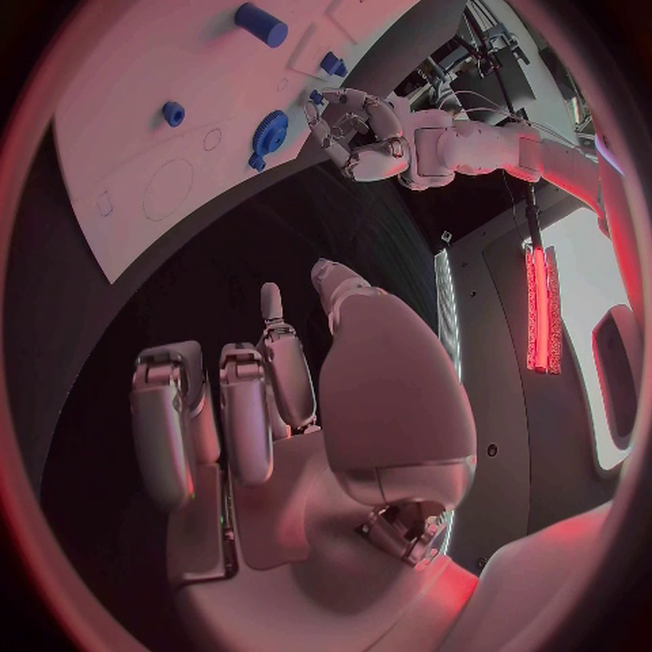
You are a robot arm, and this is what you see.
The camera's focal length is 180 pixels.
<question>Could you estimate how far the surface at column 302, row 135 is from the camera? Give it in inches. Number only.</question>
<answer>11.3</answer>
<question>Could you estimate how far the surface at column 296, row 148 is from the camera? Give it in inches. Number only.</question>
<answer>12.6</answer>
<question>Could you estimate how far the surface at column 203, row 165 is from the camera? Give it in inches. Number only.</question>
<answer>6.0</answer>
